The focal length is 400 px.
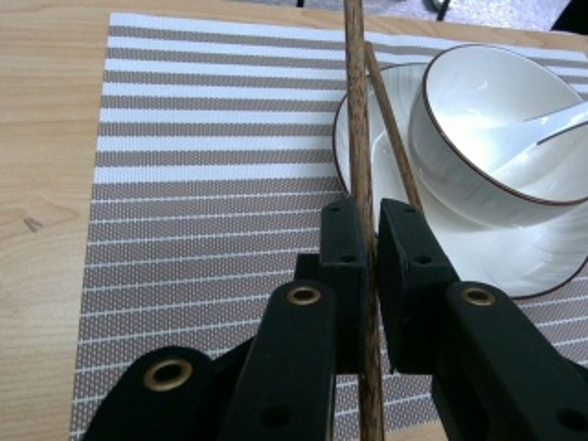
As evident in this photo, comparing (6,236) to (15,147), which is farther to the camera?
(15,147)

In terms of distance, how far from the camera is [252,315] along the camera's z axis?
21.1 cm

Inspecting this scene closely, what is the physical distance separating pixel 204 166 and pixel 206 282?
0.075m

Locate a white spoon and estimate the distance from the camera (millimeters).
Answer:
(587, 111), 219 millimeters

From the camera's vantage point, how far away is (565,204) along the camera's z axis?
0.605 ft

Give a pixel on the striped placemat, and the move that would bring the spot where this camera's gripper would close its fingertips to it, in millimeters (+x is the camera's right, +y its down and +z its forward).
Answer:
(208, 149), offset (-74, -52, 146)

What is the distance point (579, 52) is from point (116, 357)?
49.0cm

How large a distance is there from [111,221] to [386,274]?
0.181 m

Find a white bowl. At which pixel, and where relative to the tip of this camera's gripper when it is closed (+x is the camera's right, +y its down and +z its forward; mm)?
[482, 120], offset (104, -74, 141)

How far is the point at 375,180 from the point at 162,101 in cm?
15.0

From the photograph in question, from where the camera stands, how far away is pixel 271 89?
0.958 ft

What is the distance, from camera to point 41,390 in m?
0.184

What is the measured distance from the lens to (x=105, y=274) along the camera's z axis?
0.211m

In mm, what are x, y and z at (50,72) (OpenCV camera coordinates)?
(-155, -95, 269)

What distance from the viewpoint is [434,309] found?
3.01 inches

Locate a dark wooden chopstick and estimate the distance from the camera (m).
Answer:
(359, 111), 0.120 m

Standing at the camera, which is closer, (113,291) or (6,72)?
(113,291)

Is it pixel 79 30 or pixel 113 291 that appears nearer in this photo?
pixel 113 291

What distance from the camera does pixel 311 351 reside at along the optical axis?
0.059 metres

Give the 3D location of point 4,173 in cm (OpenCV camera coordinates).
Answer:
(-15.7, -2.6, 23.1)

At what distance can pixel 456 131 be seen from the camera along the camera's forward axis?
25.2 centimetres

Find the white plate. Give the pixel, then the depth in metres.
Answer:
(531, 267), 0.234 metres
